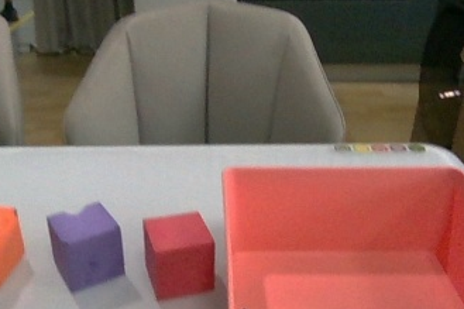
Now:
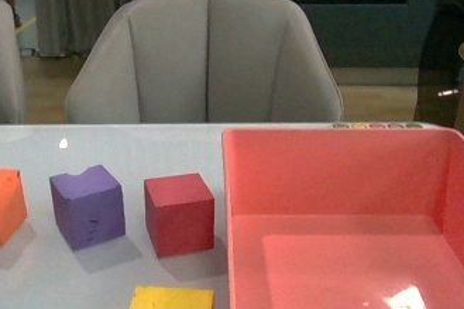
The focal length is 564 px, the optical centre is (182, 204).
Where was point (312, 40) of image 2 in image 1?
[313, 55]
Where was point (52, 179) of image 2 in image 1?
[50, 219]
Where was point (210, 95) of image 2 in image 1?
[210, 111]
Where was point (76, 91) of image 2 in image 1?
[74, 109]
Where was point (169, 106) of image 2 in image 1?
[169, 122]
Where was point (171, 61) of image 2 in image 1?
[170, 76]
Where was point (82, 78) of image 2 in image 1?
[80, 96]
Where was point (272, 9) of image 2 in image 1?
[273, 24]
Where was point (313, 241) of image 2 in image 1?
[315, 282]
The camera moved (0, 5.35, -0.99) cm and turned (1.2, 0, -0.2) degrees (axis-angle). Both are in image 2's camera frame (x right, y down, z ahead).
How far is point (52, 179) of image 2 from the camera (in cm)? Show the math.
Match in image 1: (50, 219)
Lens distortion: small
Corrected for the turn = (50, 219) rotated by (-1.2, 0, 0.2) degrees = (50, 230)
Disparity in y = 230 - 179 = 51 px
Pixels from centre = 230 - 204 = 26 px
Depth = (focal length · move down - pixels from centre · move ahead) / disparity = (564 · 5.35 - 26 · (-0.99)) / 51 = (3017.4 - (-25.74)) / 51 = 3043.14 / 51 = 59.7 cm
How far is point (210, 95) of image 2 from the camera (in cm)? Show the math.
Match in image 1: (210, 111)
Lens distortion: small
Corrected for the turn = (210, 111) rotated by (-1.2, 0, 0.2) degrees = (210, 123)
Disparity in y = 123 - 95 = 28 px
Pixels from centre = 123 - 204 = -81 px
Depth = (focal length · move down - pixels from centre · move ahead) / disparity = (564 · 5.35 - (-81) · (-0.99)) / 28 = (3017.4 - 80.19) / 28 = 2937.21 / 28 = 104.9 cm
